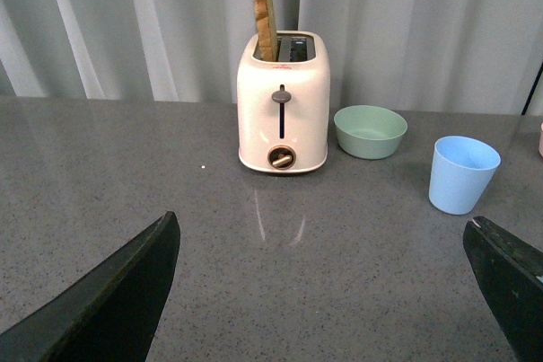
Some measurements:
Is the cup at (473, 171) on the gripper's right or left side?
right

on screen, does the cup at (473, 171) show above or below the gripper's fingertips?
above

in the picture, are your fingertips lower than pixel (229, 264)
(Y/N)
N

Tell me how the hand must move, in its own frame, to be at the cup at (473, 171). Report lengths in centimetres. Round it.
right 21 / down 16 / forward 27

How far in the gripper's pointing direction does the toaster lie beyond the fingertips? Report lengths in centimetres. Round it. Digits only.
34

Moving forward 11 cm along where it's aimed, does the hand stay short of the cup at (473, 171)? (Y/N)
Y

